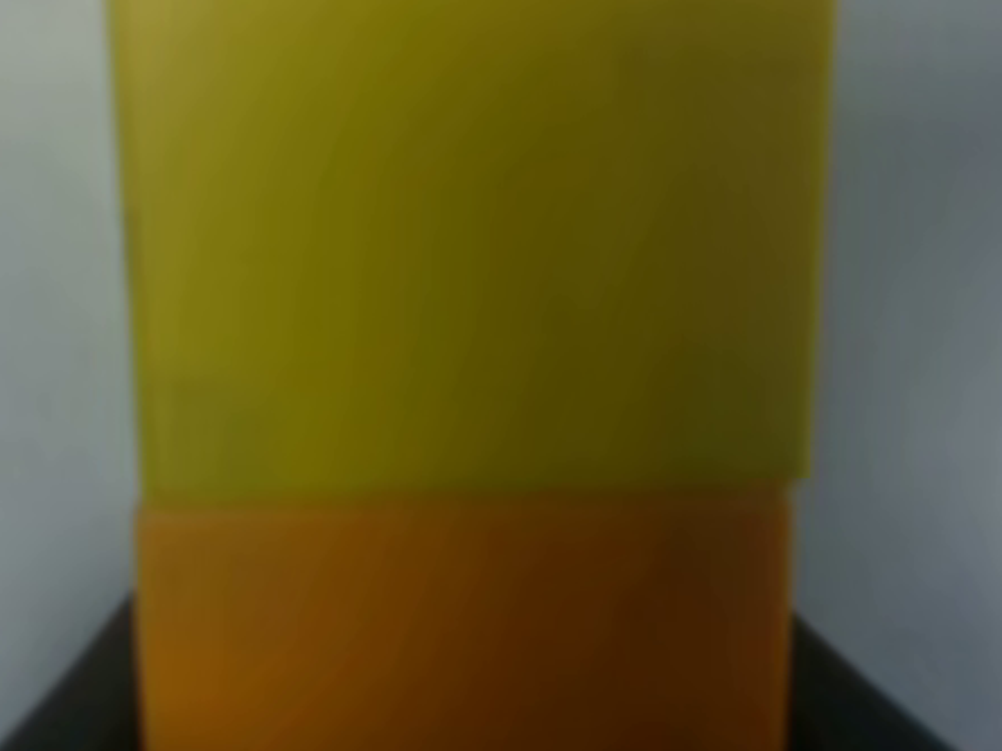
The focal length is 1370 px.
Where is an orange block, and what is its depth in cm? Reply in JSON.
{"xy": [456, 661], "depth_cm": 9.2}
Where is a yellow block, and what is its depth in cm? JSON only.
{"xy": [468, 140], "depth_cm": 8.3}
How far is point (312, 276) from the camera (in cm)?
8.5
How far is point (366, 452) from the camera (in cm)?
8.9
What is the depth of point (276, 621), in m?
0.092
